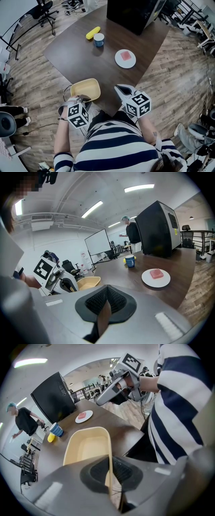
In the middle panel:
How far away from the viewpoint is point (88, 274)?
244.9cm

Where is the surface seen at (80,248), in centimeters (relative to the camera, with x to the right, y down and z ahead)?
(-177.7, -67.9, 309.4)

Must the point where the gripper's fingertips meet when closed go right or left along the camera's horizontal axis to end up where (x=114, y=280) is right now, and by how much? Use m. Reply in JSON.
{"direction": "right", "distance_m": 0.057}

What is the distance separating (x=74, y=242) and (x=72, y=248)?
461 mm

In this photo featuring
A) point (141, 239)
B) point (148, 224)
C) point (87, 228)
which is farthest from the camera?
point (87, 228)

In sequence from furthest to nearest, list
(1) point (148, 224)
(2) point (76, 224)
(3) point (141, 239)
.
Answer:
(2) point (76, 224), (3) point (141, 239), (1) point (148, 224)

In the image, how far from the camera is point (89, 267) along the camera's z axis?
318.0 centimetres

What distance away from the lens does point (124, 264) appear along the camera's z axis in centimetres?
52.1

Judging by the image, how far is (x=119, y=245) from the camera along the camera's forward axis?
15.532 feet

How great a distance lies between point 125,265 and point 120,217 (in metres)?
5.508

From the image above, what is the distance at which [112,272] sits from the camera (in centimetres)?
43.0

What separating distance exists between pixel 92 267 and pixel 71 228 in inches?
117.14

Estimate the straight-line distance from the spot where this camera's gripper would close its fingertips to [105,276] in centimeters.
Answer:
31.3

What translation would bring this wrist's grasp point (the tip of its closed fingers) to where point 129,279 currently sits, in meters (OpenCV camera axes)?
(0.144, 0.072, 0.185)

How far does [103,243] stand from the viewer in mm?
2082

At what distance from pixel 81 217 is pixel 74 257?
2.306 metres

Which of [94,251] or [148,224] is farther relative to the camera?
[94,251]

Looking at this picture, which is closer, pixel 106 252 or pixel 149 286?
pixel 149 286

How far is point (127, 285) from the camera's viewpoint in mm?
247

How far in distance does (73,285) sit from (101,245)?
211.4cm

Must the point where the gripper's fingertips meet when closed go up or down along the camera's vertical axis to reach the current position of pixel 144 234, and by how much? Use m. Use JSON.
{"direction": "up", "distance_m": 0.328}

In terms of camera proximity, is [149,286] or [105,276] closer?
[149,286]

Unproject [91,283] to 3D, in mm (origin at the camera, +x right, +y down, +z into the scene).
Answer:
(-93, 138, 264)

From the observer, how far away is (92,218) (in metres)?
3.454

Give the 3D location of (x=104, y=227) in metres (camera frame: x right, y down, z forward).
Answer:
(-0.293, -3.470, 5.007)

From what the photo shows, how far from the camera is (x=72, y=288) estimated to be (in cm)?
17.6

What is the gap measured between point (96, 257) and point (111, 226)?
12.036ft
